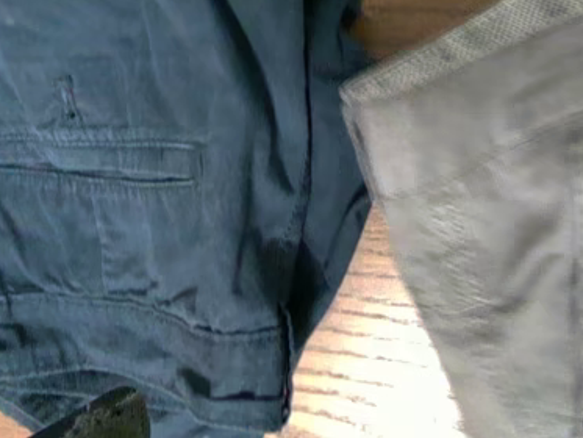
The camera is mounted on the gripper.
How far from the camera would you say the navy garment located at (99, 154) is?
Around 22.2 cm
Based on this photo, what's the distance between the navy garment located at (99, 154) and pixel (447, 363)?
Around 17.2 cm
I need the actual distance from pixel (488, 160) to pixel (222, 380), not the on-screen one.
Around 13.2 cm
What is the distance between the camera and pixel (283, 104)?
Around 17.8 cm
Which is farther from the spot the photo was taken from, pixel (275, 43) or pixel (455, 166)?
Pixel (455, 166)
